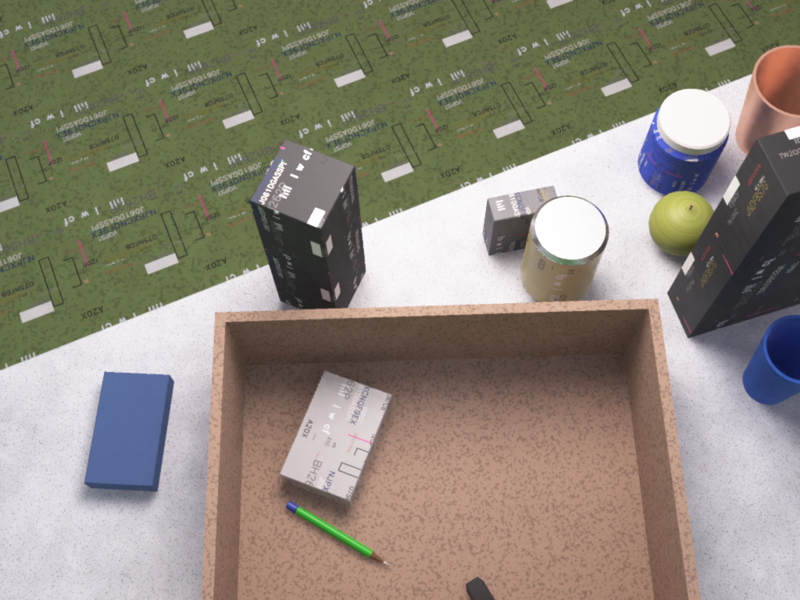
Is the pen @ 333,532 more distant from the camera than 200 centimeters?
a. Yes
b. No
b. No
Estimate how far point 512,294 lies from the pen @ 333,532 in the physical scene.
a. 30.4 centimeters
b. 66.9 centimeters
a. 30.4 centimeters
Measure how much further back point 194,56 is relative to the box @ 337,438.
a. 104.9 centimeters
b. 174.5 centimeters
a. 104.9 centimeters
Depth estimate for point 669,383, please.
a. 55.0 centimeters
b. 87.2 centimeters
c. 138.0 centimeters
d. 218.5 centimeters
b. 87.2 centimeters
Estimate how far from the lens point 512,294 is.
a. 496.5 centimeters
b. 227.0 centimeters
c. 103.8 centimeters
c. 103.8 centimeters
